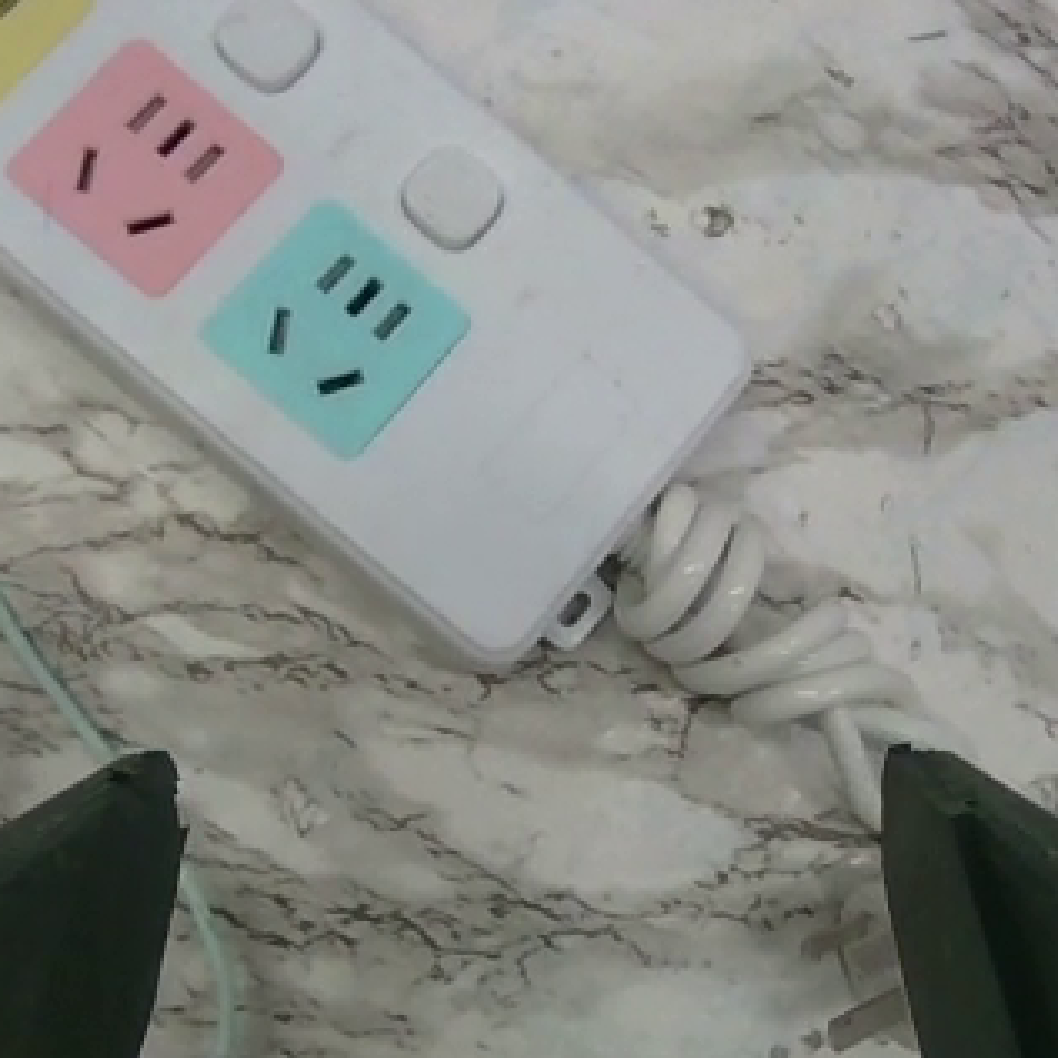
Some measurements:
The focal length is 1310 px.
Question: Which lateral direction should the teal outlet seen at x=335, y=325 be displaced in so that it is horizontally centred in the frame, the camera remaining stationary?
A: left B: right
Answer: B

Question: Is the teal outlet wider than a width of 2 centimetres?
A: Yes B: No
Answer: A

